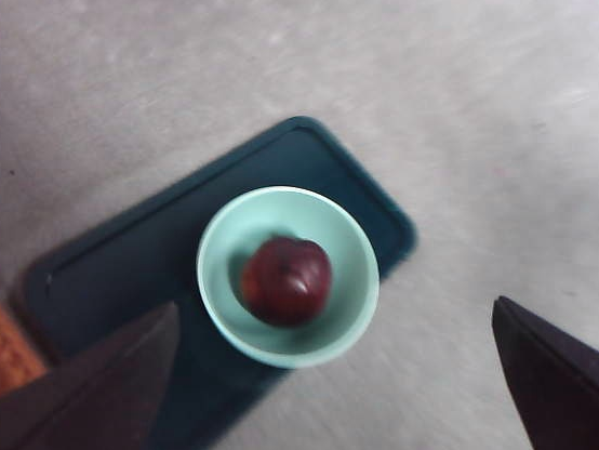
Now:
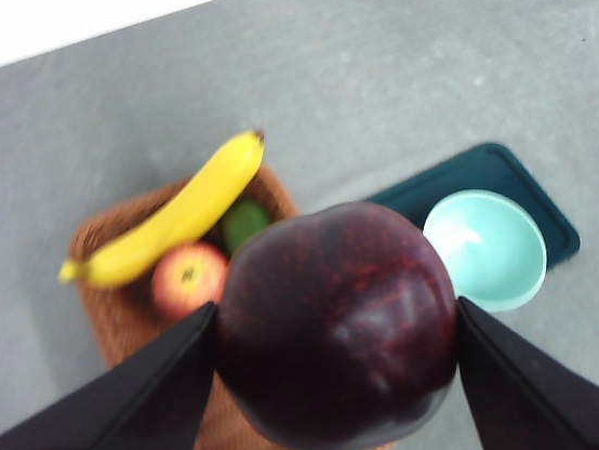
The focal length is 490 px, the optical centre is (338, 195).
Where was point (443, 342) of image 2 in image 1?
on the gripper
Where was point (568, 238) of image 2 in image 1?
[402, 231]
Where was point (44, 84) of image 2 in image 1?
out of view
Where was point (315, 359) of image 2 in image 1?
moved
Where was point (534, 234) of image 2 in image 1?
[360, 237]
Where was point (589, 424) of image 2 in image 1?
on the gripper
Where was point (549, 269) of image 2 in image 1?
[384, 276]
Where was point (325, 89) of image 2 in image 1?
[46, 52]
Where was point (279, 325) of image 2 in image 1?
moved
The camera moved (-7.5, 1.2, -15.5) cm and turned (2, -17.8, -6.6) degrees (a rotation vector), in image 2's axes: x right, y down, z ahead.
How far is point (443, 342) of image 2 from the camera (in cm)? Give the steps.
Match in image 1: it moves with the camera, so can't triangulate
Depth ≈ 10.1 cm
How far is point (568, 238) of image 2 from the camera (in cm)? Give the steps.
Match in image 1: (402, 231)
Lens distortion: small
With the camera's turn undone = (402, 231) rotated by (-2, 17.8, 6.6) degrees = (563, 270)
Shift in y = 270 − 238 = 32 px
Pixels from centre = 270 − 195 = 75 px
Depth = (focal length × move down − pixels from centre × move ahead) ÷ shift = (490 × 1.2 − 75 × (-15.5)) ÷ 32 = (588 − (-1162.5)) ÷ 32 = 1750.5 ÷ 32 = 54.7 cm
